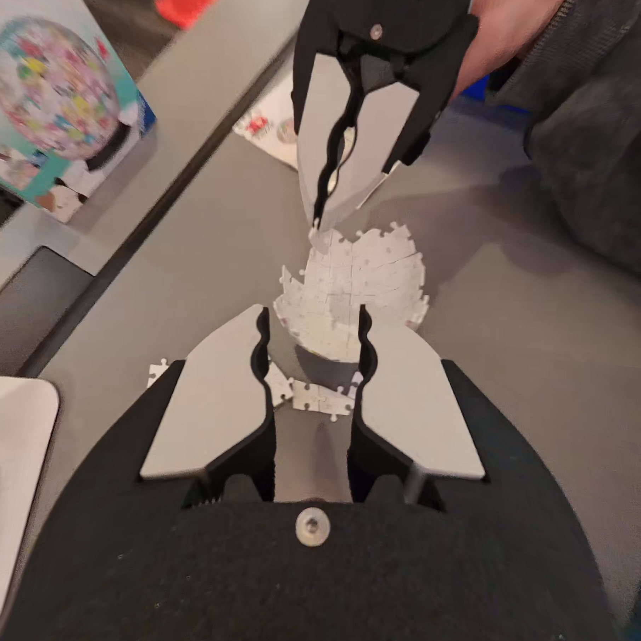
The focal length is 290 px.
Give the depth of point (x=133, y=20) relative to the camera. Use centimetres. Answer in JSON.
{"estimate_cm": 154.1}
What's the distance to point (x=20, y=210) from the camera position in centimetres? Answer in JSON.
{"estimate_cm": 37.1}
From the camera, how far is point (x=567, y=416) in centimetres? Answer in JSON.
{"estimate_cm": 26.7}
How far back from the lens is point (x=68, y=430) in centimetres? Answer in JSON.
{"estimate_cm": 28.7}
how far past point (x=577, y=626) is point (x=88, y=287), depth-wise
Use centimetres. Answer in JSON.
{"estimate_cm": 29.2}
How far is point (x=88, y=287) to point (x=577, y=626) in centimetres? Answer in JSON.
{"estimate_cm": 43.5}
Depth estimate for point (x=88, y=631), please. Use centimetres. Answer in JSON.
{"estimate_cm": 3.7}
